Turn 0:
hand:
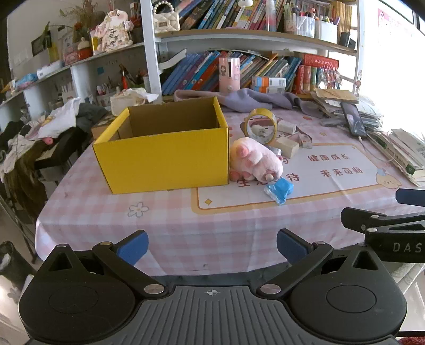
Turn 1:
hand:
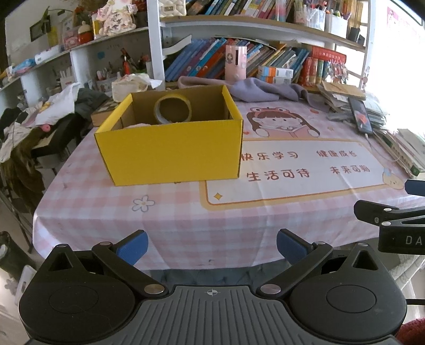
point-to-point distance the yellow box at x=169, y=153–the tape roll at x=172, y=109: 8.3 inches
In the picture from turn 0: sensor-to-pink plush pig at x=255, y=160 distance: 13.6 inches
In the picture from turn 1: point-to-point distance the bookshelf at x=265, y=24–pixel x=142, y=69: 22.8 inches
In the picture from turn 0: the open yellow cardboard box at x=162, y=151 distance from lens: 12.6 inches
